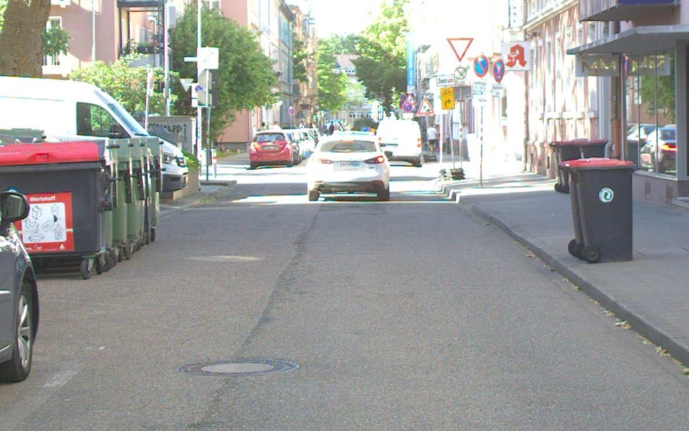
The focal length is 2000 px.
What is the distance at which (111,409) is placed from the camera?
36.0ft

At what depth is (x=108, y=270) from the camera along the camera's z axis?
69.0 ft

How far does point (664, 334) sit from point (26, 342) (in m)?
5.06

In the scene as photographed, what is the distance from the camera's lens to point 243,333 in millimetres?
14796

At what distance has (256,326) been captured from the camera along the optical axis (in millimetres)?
15292

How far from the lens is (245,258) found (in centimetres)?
2335

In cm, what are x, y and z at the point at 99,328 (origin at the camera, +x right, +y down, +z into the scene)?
(-187, 85, 1532)

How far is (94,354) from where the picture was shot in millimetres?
13616

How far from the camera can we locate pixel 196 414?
10.6m

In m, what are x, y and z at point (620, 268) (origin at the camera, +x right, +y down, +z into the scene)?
(2.77, 0.53, 20.08)

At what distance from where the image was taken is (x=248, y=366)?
12813 millimetres

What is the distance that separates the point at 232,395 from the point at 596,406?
6.74 feet

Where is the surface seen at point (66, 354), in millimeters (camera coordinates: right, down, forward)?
(-1884, 939, 13645)

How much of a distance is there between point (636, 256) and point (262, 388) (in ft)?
32.1

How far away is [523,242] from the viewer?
2623 cm
